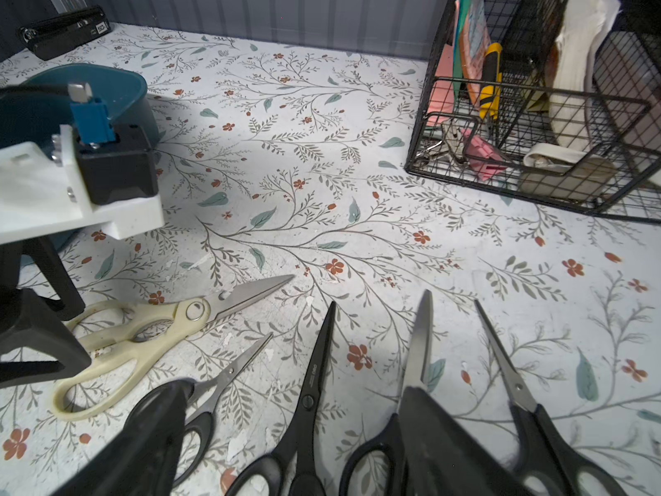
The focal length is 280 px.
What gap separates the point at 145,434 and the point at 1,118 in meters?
0.42

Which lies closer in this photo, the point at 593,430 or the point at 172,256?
the point at 593,430

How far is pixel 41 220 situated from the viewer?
0.10 meters

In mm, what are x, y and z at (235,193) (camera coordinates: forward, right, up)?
(303, -109, 58)

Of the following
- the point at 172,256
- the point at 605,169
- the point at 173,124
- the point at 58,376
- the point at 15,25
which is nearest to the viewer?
the point at 58,376

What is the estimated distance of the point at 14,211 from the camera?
98 mm

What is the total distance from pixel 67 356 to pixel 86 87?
132mm

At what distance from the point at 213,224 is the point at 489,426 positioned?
0.912 ft

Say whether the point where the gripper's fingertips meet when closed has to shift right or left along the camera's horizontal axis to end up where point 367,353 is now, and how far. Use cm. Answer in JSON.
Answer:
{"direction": "right", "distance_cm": 3.9}

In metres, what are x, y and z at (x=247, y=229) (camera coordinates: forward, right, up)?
(0.279, -0.088, 0.018)

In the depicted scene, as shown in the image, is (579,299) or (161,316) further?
(579,299)

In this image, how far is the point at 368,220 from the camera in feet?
0.96

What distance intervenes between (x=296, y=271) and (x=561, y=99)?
0.958 ft

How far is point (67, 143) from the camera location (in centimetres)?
10.8

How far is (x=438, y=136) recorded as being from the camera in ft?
1.16

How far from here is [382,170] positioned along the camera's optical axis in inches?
13.10

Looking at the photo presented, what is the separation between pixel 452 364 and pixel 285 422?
0.429 feet

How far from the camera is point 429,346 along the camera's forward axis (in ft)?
0.75

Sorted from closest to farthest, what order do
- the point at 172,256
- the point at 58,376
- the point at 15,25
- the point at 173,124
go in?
the point at 58,376
the point at 172,256
the point at 173,124
the point at 15,25

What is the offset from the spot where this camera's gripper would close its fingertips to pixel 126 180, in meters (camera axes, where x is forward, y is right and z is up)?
(0.024, -0.085, 0.079)

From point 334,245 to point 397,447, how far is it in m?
0.15

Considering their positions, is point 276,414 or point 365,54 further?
point 365,54

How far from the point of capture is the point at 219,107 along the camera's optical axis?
38.7 cm

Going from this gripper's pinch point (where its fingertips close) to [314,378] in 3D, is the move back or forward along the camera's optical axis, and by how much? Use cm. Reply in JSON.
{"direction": "forward", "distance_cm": 11.0}

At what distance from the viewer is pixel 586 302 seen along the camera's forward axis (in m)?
0.26

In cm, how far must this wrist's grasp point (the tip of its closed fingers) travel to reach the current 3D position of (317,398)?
11.5

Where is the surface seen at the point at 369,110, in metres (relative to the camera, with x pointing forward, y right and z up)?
(0.393, 0.051, 0.178)
